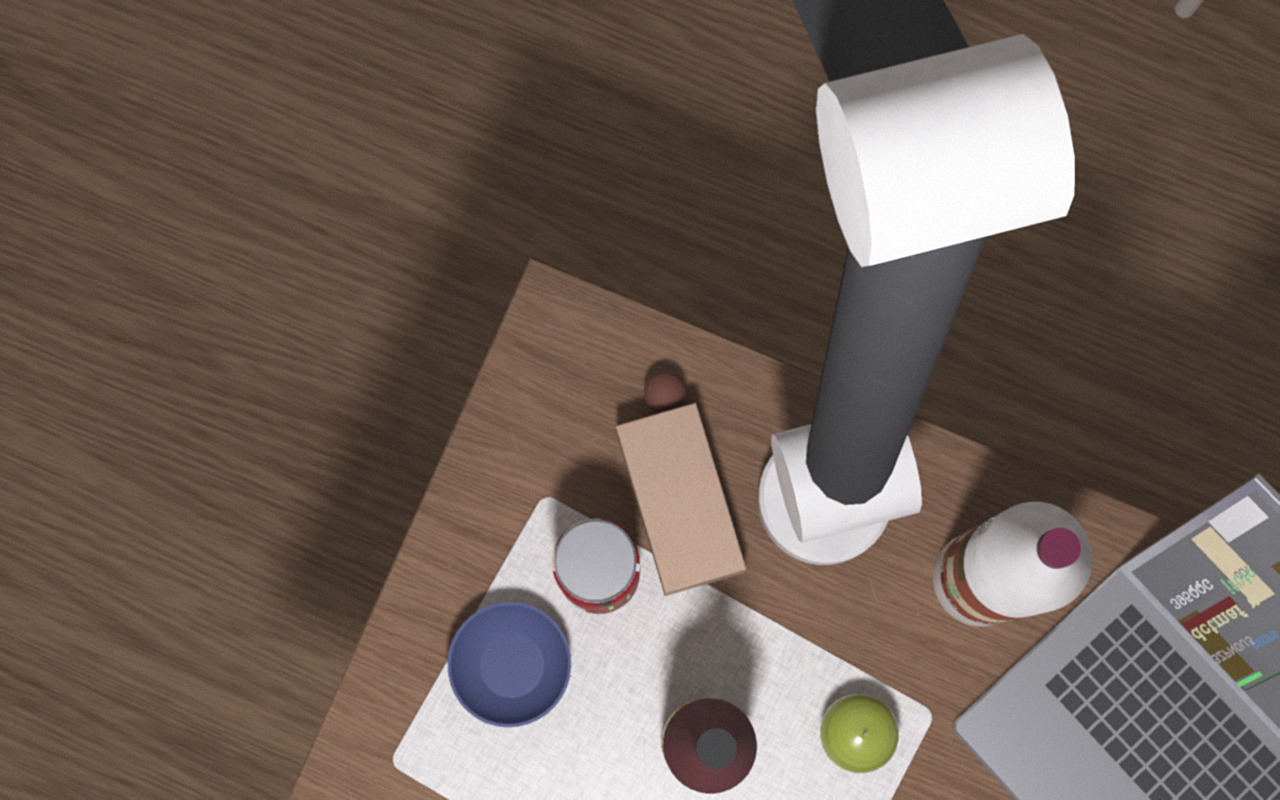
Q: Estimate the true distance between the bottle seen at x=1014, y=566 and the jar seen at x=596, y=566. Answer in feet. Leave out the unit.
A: 1.2
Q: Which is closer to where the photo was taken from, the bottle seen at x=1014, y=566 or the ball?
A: bottle
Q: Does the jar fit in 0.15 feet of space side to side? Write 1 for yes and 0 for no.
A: 0
